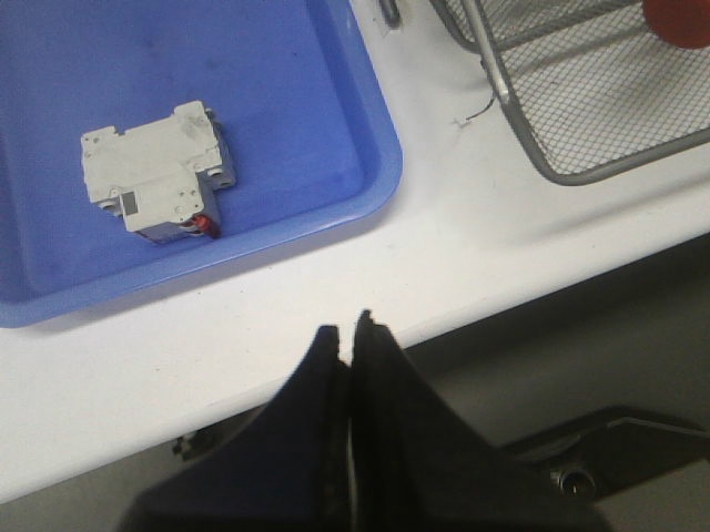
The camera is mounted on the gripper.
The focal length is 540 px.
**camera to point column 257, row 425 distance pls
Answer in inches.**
3.0 inches

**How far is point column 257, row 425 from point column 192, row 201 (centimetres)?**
23.7 centimetres

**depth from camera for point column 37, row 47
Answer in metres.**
0.367 metres

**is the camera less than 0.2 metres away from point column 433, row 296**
No

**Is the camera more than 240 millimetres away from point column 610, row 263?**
Yes

